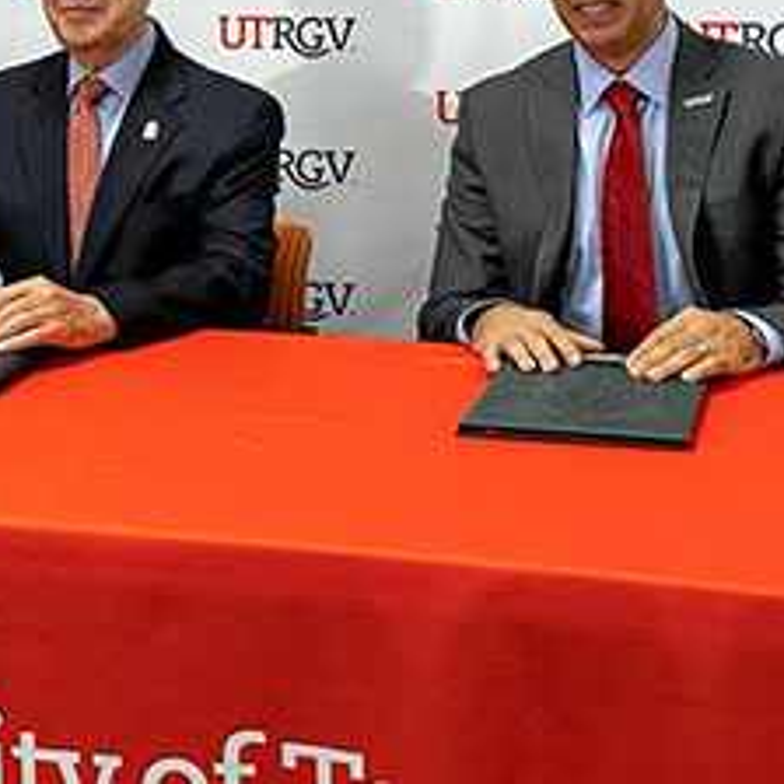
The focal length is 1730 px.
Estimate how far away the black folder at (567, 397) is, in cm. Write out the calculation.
Edges: (479, 392), (704, 406)
Physical span: about 25.3 cm
Apparent span = sqrt((704 - 479)^2 + (406 - 392)^2) = 225 px
Distance from the camera = focal length * physical span / apparent span = 1730 * 25.3 / 225 = 194.5 cm
